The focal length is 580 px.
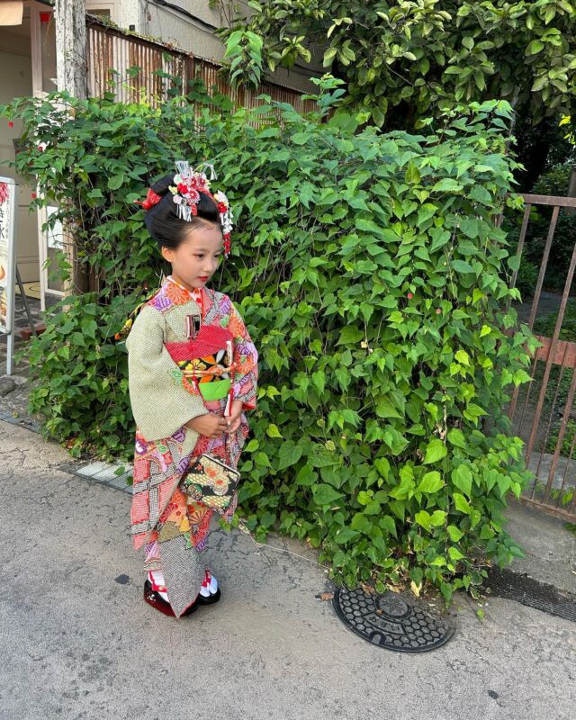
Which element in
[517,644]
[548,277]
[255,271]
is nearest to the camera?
[517,644]

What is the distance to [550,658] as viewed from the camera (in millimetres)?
2396

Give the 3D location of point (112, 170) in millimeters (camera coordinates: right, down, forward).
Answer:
(-979, -1054, 3213)

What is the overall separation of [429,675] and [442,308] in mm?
1487

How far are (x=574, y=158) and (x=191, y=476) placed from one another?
14754 mm

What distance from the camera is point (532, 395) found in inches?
229

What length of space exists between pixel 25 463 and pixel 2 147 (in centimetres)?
502

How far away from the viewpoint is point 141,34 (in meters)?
4.75

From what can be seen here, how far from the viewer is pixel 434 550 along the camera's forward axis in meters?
2.65

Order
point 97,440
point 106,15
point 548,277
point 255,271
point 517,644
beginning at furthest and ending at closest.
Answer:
point 548,277
point 106,15
point 97,440
point 255,271
point 517,644

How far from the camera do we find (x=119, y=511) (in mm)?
3188

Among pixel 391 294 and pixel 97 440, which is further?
pixel 97 440

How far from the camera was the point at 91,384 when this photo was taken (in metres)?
3.56

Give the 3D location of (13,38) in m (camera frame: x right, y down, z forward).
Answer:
(-3.21, -3.76, 6.75)

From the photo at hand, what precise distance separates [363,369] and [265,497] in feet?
3.13

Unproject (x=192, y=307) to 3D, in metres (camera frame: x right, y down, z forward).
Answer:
(-0.37, -0.20, 2.22)

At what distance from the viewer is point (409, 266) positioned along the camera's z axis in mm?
2527

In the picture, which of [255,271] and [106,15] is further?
[106,15]

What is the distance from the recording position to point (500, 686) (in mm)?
2234

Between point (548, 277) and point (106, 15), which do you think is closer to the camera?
point (106, 15)

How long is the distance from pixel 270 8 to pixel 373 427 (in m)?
4.40

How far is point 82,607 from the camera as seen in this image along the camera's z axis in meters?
2.48

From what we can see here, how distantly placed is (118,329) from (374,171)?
1821mm
